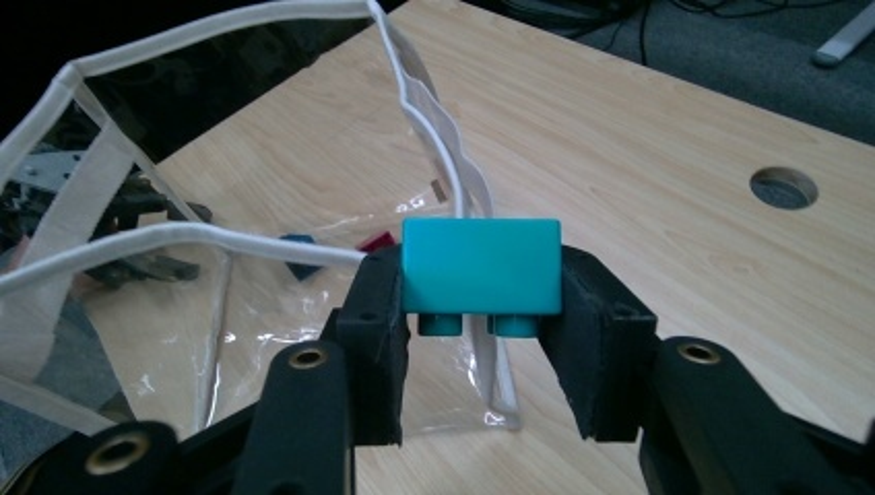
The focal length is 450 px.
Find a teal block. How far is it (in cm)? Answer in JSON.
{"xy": [481, 262], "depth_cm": 9.1}
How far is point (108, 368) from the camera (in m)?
0.393
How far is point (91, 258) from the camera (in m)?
0.184
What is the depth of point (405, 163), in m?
0.474
